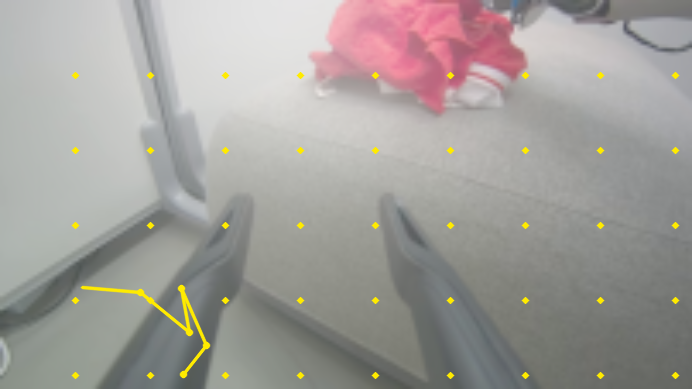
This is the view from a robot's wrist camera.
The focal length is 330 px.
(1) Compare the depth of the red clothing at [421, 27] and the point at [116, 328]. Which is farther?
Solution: The point at [116, 328]
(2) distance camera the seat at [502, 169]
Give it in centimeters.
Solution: 25.8 cm
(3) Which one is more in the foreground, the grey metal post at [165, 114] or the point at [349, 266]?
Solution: The point at [349, 266]
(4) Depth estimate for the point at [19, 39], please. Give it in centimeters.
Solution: 37.2 cm
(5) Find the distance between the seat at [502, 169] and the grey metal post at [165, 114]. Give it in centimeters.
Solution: 60.7 cm
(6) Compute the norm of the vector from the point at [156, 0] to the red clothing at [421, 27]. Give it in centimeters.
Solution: 48.2 cm
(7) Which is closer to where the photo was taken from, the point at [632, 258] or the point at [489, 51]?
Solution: The point at [632, 258]
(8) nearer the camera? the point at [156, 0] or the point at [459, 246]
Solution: The point at [459, 246]
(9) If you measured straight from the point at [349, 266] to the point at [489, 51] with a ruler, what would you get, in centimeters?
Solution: 23.6 cm
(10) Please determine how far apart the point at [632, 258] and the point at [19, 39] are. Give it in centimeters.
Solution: 66.9 cm
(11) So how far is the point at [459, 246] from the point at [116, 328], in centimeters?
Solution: 54.1 cm
